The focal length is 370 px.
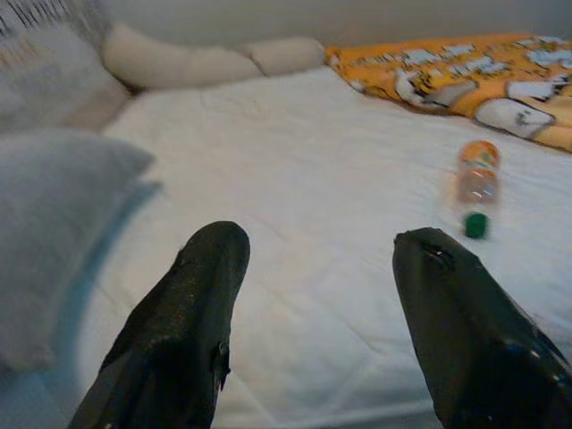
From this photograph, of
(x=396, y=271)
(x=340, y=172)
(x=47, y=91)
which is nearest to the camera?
(x=396, y=271)

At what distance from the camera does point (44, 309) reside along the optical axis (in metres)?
0.33

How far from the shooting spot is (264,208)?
0.56 meters

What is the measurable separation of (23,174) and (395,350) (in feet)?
1.42

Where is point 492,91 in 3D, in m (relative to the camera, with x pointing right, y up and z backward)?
(0.398, 0.249, -0.727)

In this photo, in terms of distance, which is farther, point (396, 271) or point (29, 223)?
point (29, 223)

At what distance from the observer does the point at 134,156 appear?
0.57 metres

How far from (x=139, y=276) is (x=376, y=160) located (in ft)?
1.42

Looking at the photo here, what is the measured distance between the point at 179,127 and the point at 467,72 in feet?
2.62

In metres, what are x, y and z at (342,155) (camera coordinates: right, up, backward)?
(0.097, 0.114, -0.690)

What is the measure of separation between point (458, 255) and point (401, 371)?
0.33m

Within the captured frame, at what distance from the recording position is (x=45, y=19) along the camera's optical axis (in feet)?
2.92

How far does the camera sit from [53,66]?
85.3 centimetres

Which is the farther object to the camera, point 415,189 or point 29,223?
point 415,189

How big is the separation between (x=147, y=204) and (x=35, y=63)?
496mm

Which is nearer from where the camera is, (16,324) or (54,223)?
(16,324)

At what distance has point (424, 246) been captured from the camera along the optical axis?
85 millimetres

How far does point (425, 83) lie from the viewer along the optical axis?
0.83 meters

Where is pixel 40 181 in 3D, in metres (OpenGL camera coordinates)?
(-0.272, 0.038, -0.398)

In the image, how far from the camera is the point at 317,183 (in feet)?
2.00

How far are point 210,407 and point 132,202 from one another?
0.59 meters

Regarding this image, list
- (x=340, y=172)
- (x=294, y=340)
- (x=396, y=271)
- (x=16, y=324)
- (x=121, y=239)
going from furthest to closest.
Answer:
(x=340, y=172) → (x=121, y=239) → (x=294, y=340) → (x=16, y=324) → (x=396, y=271)

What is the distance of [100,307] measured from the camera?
414 mm
